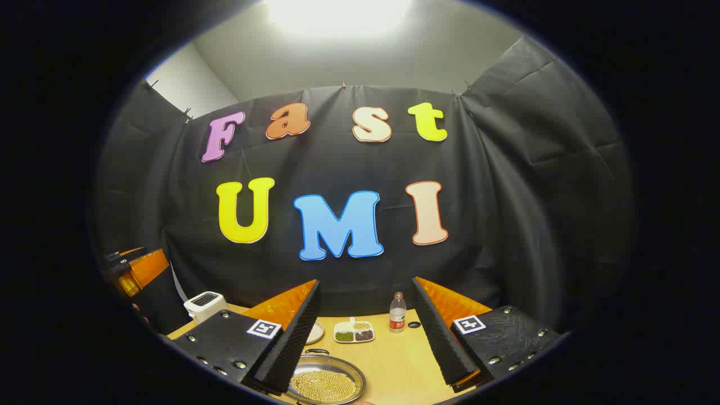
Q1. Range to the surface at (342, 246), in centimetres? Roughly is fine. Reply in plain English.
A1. The estimated depth of the surface at (342, 246) from the camera is 69 centimetres.

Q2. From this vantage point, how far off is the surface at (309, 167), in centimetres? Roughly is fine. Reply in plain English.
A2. The surface at (309, 167) appears at a camera distance of 72 centimetres.

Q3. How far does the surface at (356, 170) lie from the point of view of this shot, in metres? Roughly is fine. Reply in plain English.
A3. Looking through the camera, the surface at (356, 170) is about 0.73 metres away.

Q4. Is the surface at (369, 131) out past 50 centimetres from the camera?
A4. Yes.

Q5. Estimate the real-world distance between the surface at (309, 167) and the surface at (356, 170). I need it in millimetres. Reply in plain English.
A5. Taking depth into account, the surface at (309, 167) and the surface at (356, 170) are 200 millimetres apart.

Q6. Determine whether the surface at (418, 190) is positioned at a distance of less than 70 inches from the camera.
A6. Yes.

